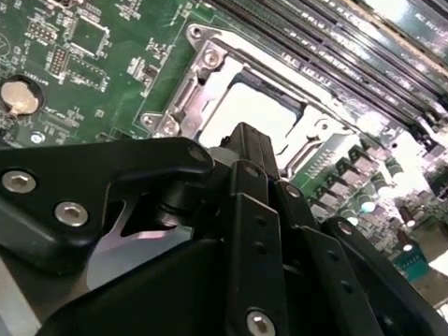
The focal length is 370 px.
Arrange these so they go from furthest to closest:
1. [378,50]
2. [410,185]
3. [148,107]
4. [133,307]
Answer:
[410,185], [148,107], [378,50], [133,307]

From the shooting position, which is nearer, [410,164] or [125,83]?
[125,83]

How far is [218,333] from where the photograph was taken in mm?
64

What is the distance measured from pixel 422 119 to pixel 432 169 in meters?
0.04

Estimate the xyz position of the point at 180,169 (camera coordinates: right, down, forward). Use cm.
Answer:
(-1.3, 0.0, 10.7)

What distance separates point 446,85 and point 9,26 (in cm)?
22.1

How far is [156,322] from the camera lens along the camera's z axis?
0.07 metres

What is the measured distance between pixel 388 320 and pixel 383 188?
0.14 metres

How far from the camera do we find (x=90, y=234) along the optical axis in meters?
0.07

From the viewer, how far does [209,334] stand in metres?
0.07

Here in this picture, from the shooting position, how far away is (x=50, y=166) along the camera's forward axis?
0.271ft

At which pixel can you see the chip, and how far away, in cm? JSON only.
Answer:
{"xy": [252, 109], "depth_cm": 19.5}

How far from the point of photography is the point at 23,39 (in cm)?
18.8

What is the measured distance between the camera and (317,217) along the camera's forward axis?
0.23 m

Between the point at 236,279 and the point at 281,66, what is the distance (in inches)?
5.47

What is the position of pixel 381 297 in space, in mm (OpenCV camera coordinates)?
(43, 36, 102)

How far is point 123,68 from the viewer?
7.64 inches

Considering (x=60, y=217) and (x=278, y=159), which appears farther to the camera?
(x=278, y=159)
